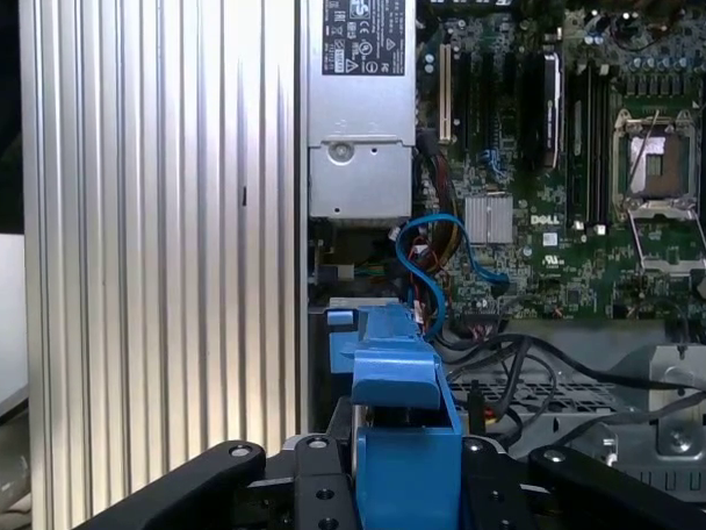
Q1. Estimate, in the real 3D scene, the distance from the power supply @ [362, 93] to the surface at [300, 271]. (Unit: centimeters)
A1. Around 11.4 centimetres, point to point.

